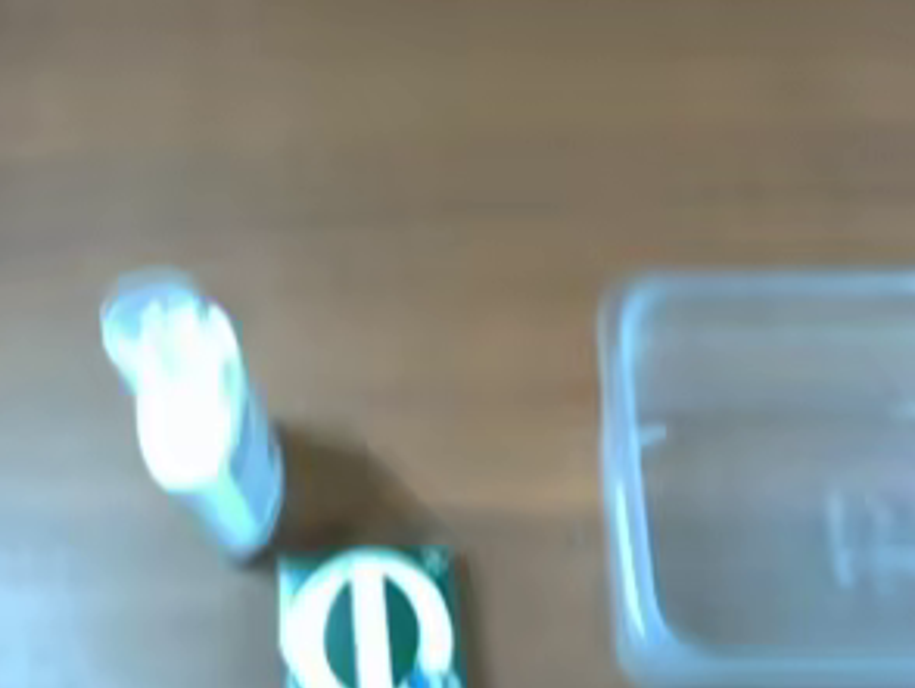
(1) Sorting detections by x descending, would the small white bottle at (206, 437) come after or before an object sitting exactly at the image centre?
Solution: After
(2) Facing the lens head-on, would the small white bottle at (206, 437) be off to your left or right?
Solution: Right
